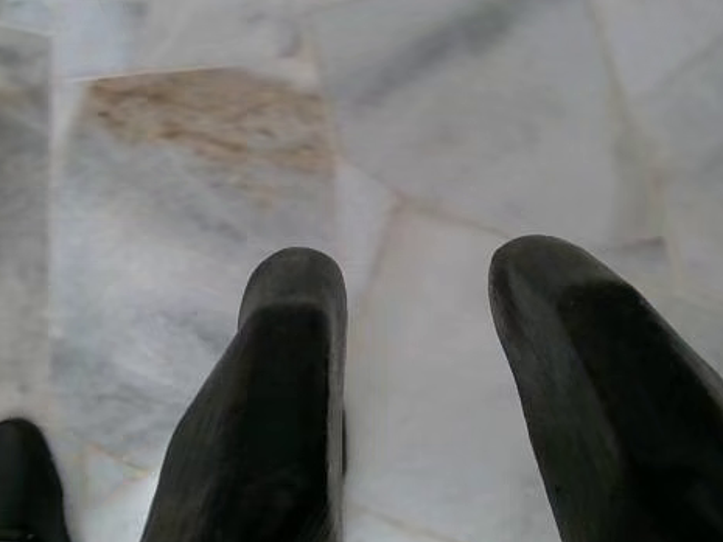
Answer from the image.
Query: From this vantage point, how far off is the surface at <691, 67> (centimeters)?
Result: 71.2 cm
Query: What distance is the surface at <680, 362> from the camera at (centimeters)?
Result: 6.4 cm
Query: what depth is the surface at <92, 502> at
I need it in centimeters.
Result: 63.7 cm
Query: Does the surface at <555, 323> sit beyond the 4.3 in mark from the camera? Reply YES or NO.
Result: NO
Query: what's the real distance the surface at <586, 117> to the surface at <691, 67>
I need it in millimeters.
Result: 150 mm
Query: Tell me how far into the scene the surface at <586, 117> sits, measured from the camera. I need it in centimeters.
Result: 67.9 cm
